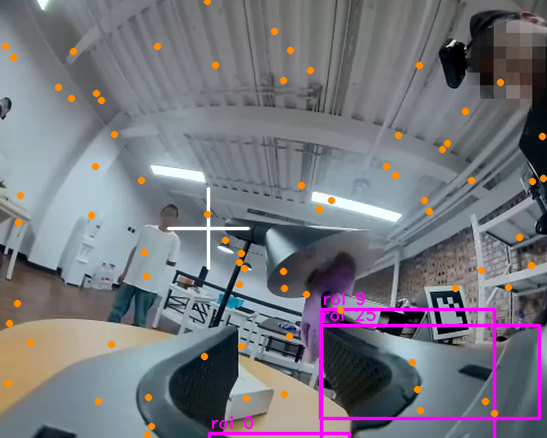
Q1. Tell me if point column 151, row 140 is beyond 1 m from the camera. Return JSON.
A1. {"estimate": true}

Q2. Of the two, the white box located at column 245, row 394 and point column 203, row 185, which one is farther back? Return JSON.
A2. {"estimate": "point column 203, row 185"}

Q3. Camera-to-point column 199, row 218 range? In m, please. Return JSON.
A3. {"estimate_m": 5.31}

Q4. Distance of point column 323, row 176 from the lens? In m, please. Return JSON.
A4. {"estimate_m": 2.56}

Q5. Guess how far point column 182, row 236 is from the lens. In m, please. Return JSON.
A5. {"estimate_m": 4.85}

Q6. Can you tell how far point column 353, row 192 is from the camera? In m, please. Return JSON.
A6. {"estimate_m": 2.16}

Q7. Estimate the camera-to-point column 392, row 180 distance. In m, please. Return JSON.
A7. {"estimate_m": 2.10}

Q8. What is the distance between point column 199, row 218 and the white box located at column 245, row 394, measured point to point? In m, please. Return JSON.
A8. {"estimate_m": 5.56}

